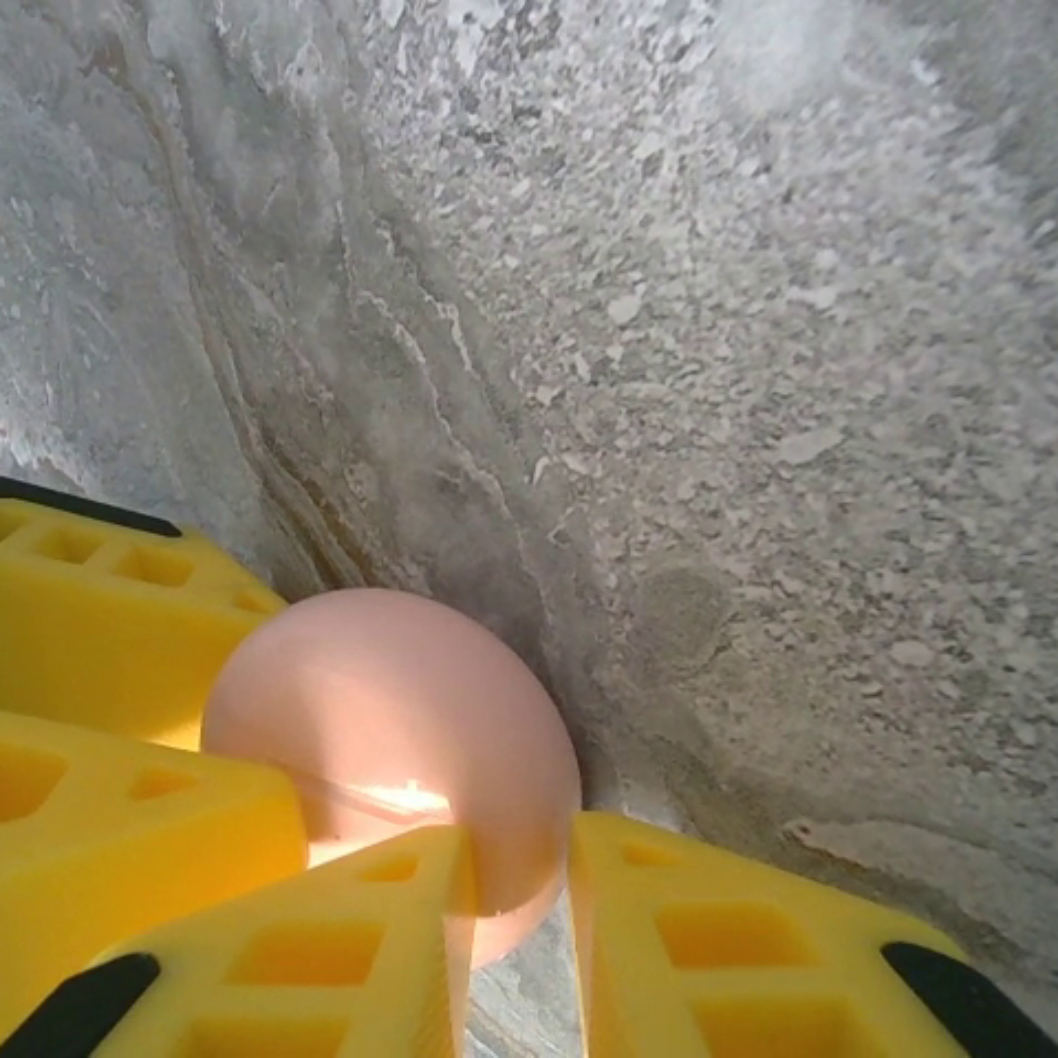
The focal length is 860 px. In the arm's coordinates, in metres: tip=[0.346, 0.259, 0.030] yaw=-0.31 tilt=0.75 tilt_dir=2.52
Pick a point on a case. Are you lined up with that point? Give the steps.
Case: at (384, 715)
Where the gripper would land if lowered vertically: (517, 855)
Offset right in the picture ≈ -0.012 m
Offset up in the picture ≈ 0.015 m
Picture right, in the arm's axes = (cos(yaw), sin(yaw)) = (cos(-0.31), sin(-0.31)) = (0.952, -0.305)
Picture up, in the arm's axes = (-sin(yaw), cos(yaw)) = (0.305, 0.952)
Move = offset right · picture right + offset up · picture up = -0.012 · (0.952, -0.305) + 0.015 · (0.305, 0.952) = (-0.007, 0.018) m
New position = tip + move = (0.346, 0.259) + (-0.007, 0.018) = (0.339, 0.277) m
Distance to move = √((-0.007)² + 0.018²) = 0.019 m
Lined up (within 0.02 m)? 0.019 < 0.02, so yes
